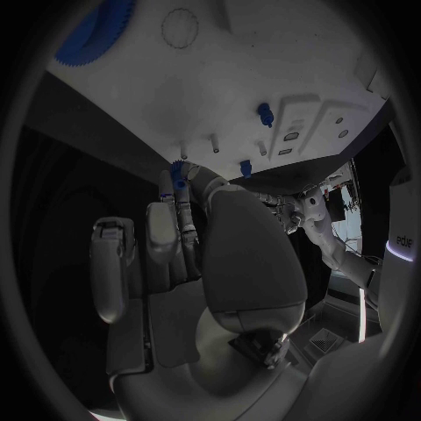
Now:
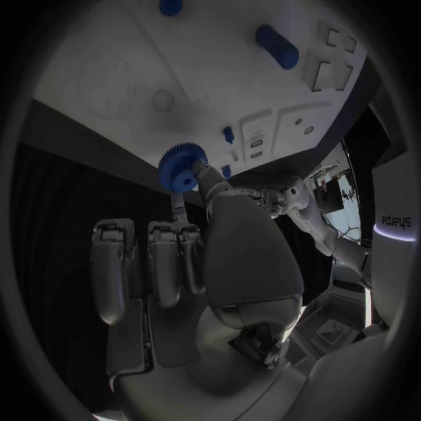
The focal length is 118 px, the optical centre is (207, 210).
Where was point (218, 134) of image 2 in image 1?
[251, 111]
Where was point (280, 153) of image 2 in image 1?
[307, 154]
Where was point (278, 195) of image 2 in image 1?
[295, 203]
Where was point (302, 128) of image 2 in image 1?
[338, 130]
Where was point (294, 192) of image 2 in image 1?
[313, 202]
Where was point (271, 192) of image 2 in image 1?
[288, 200]
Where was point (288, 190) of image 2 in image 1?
[306, 199]
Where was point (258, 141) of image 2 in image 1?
[294, 134]
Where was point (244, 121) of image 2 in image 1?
[288, 101]
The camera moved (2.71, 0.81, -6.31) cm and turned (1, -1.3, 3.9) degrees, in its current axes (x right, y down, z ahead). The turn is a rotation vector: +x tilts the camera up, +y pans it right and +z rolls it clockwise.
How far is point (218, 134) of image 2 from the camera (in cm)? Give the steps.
Match in image 1: (251, 111)
Lens distortion: too large to triangulate
Depth ≈ 17.1 cm
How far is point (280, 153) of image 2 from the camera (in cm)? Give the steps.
Match in image 1: (307, 154)
Lens distortion: too large to triangulate
Depth ≈ 24.1 cm
